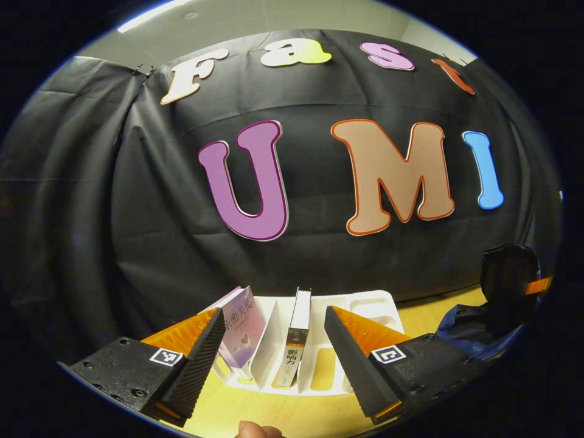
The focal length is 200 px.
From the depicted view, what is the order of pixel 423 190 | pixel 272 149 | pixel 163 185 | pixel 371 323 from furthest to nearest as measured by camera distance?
pixel 163 185 > pixel 423 190 > pixel 272 149 > pixel 371 323

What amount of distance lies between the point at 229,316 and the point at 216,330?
9.55 inches

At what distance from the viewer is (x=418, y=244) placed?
17.66 inches

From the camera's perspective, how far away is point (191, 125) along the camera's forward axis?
505mm

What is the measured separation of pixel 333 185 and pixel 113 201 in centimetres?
63.9

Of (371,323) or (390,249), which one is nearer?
(371,323)

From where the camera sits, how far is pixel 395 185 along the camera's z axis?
0.423 meters

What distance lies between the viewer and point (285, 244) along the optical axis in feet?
1.685

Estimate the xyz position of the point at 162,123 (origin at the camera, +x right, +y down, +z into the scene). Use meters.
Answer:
(-0.452, -0.397, 0.506)

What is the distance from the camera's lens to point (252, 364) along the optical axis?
263mm

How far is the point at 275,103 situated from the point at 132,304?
2.784ft

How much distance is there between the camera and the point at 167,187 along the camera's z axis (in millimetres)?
513

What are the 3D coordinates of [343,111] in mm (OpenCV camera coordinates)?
(145, -324, 436)

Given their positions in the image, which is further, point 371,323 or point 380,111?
point 380,111

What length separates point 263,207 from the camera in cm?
42.8

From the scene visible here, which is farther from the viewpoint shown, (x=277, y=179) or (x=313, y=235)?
(x=313, y=235)

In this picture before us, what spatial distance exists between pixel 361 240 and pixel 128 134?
852 mm

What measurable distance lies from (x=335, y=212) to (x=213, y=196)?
0.334 m

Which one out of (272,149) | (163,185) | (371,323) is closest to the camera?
(371,323)

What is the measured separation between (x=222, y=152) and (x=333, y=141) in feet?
0.929

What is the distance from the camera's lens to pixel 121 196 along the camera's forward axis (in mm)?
424

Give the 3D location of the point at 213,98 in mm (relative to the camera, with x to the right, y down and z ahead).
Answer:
(-246, -461, 493)

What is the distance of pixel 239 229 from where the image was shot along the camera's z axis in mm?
517
